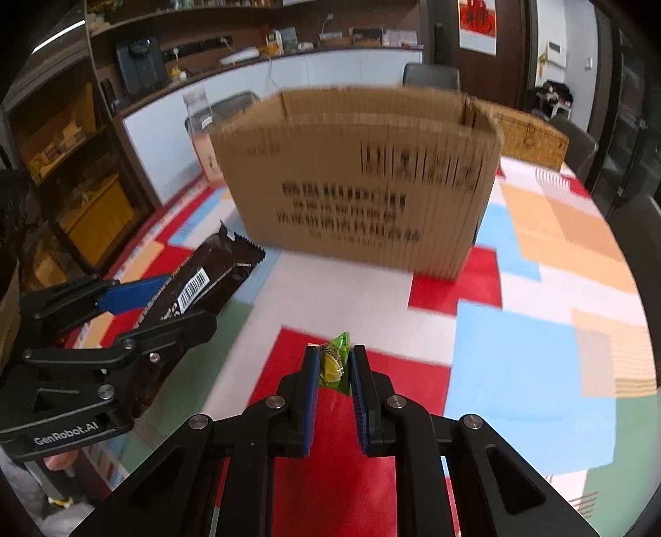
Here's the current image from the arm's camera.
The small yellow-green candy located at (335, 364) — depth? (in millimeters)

The depth is 112 mm.

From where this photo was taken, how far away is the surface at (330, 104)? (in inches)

Depth: 9.9 in.

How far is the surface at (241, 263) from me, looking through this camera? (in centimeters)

I'd say 14.7 cm.

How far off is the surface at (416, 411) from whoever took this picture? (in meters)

It's 0.070 m away.

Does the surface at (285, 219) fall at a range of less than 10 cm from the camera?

no

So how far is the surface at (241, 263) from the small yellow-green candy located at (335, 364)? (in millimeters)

Best guess: 83 mm.

